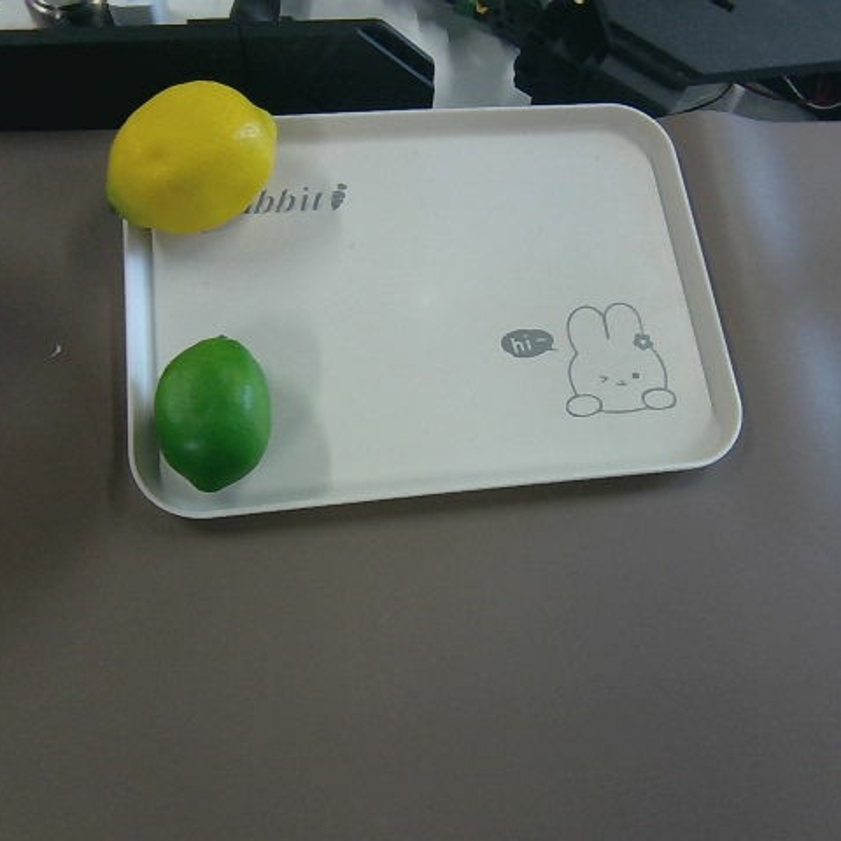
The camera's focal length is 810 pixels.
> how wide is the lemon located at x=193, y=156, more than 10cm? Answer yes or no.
no
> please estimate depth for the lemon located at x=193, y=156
I'd estimate 38.7cm.
